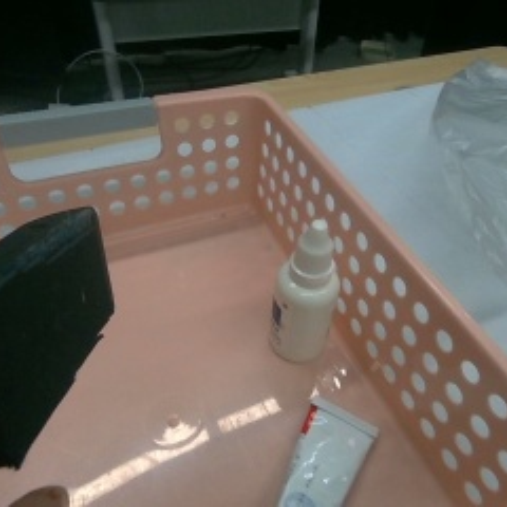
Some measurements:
> How much is the width of the dropper bottle located at 307,296? (in metres)
about 0.029 m
> Estimate how far the white tube located at 328,457 lies from the dropper bottle located at 307,296 in the physical scene. (in metres)
about 0.070 m
